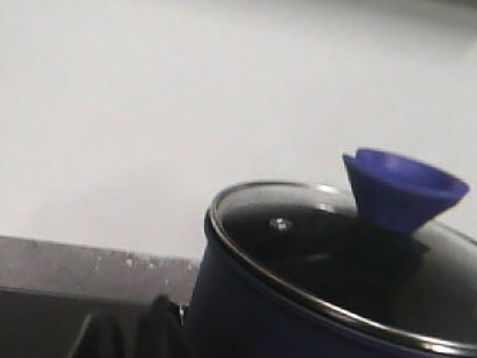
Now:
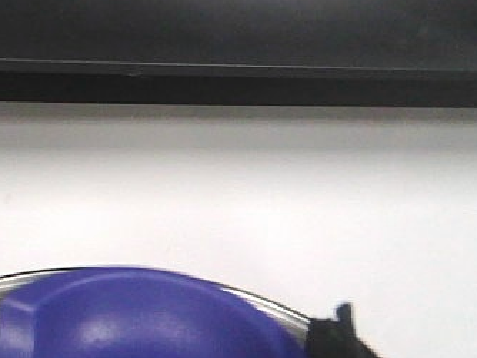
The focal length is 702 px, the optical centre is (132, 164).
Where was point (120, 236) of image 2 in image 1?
[144, 23]
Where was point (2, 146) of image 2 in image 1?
out of view
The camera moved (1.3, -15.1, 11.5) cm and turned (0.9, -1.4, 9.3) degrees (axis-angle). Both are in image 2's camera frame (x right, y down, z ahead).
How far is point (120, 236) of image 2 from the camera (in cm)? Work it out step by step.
Same point in image 1: (144, 23)
Lens distortion: small
With the camera's turn undone = (144, 23) rotated by (-0.9, 1.4, -9.3) degrees = (139, 33)
Disparity in y = 33 − 236 = -203 px
Pixels from centre = 33 − 164 = -131 px
Depth = (focal length × move down − pixels from centre × move ahead) ÷ disparity = (702 × (-15.1) − (-131) × 11.5) ÷ (-203) = (-10600.2 − (-1506.5)) ÷ (-203) = -9093.7 ÷ (-203) = 44.8 cm
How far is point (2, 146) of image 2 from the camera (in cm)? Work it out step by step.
Same point in image 1: out of view, so can't triangulate
Depth ≈ 41.8 cm
